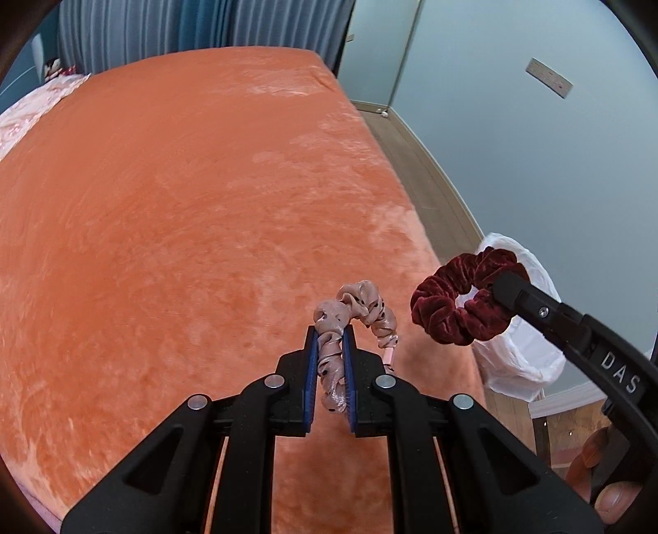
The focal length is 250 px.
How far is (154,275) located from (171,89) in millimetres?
646

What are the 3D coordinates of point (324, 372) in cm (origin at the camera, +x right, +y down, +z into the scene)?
(-0.3, 4.7, 10.5)

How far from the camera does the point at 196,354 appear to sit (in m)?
0.20

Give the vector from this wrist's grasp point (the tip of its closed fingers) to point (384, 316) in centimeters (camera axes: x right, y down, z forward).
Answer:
(3.0, -0.7, 0.7)

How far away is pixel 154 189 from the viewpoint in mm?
292

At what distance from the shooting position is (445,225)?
3.820 feet

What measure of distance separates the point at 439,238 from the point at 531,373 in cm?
93.9

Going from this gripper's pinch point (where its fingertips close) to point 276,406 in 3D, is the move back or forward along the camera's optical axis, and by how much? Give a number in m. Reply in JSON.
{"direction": "back", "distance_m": 0.058}

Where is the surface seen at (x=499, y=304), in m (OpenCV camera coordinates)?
(0.099, 0.022, 0.123)

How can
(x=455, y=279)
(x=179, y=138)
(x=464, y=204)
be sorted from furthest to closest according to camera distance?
(x=464, y=204)
(x=179, y=138)
(x=455, y=279)

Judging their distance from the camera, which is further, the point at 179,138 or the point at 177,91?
the point at 177,91

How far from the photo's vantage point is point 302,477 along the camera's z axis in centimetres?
16.1

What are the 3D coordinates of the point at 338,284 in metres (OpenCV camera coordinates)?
(0.009, 0.018, 0.276)

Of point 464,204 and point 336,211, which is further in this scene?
point 464,204

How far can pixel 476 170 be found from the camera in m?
1.08

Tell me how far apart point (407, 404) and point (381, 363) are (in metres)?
0.03

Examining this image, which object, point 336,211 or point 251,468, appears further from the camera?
point 336,211

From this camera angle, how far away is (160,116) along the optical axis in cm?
40.3

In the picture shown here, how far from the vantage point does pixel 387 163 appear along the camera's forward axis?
45.9 centimetres

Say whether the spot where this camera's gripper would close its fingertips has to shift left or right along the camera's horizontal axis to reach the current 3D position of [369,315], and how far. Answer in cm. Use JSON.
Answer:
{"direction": "right", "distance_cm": 2.1}

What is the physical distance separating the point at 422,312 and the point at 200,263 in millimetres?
226

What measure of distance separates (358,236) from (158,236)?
0.832ft

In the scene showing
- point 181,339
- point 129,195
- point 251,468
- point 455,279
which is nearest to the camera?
point 251,468

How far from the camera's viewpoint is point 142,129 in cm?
36.7

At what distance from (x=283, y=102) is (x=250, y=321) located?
515 millimetres

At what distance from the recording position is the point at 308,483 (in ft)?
0.52

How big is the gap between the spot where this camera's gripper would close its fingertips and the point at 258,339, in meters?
0.12
